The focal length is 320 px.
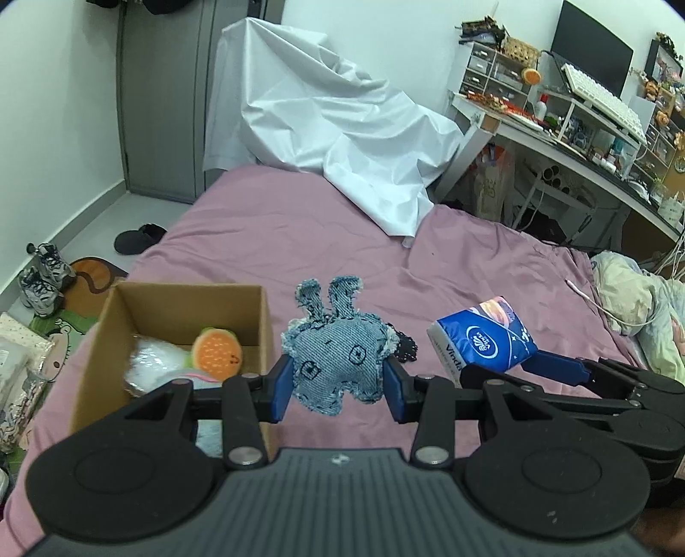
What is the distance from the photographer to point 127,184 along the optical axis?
132.2cm

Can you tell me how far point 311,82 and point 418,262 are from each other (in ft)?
1.93

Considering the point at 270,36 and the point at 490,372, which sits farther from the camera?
the point at 270,36

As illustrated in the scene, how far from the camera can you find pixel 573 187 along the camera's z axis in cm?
88.2

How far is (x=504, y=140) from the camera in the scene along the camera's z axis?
0.84 metres

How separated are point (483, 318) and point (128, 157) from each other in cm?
168.8

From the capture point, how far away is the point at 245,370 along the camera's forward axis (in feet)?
1.01

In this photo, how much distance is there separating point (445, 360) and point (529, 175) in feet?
3.28

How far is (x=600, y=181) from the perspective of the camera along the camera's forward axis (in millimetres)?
562

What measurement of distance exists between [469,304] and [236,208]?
41.3 centimetres

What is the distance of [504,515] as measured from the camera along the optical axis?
0.127ft

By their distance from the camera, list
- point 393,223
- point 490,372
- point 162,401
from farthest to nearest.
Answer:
1. point 393,223
2. point 490,372
3. point 162,401

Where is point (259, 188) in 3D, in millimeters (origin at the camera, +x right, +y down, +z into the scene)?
(-153, -187, 579)

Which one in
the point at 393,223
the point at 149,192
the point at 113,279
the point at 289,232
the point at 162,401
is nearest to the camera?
the point at 162,401

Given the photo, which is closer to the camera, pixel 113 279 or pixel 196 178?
pixel 113 279

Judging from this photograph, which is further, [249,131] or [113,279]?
[113,279]

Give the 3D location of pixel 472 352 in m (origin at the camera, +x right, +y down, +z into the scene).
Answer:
(0.081, 0.040, 0.179)

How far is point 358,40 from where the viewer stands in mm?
821

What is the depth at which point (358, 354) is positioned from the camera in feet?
0.48

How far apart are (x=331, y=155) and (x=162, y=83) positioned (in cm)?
97.5

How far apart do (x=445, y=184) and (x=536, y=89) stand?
1.664 feet

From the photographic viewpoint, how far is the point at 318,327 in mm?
156

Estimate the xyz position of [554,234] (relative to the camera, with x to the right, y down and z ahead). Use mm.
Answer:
(827, -197, 1009)
